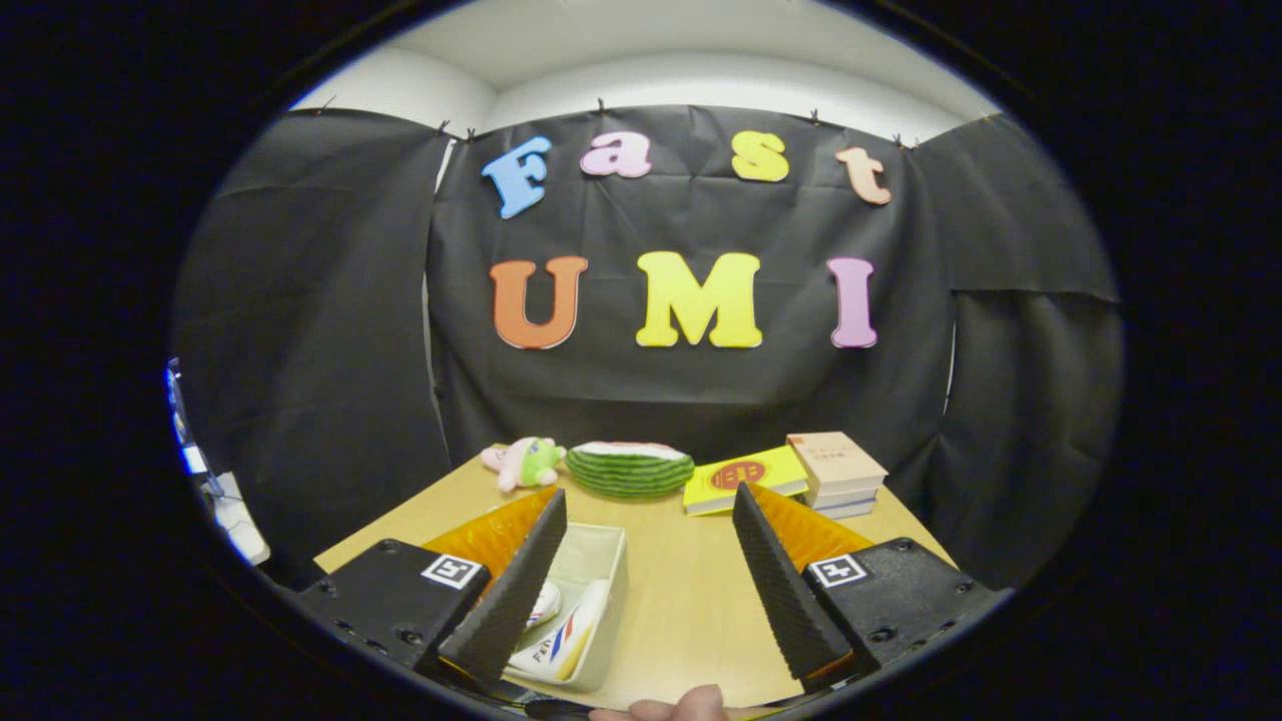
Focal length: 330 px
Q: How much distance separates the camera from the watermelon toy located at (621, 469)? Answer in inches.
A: Depth: 25.6 in.
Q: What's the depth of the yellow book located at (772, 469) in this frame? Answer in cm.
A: I'd say 64.1 cm.
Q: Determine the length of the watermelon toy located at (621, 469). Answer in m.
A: My estimate is 0.274 m.
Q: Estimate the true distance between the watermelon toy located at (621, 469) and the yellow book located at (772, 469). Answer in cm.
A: I'd say 32.1 cm.
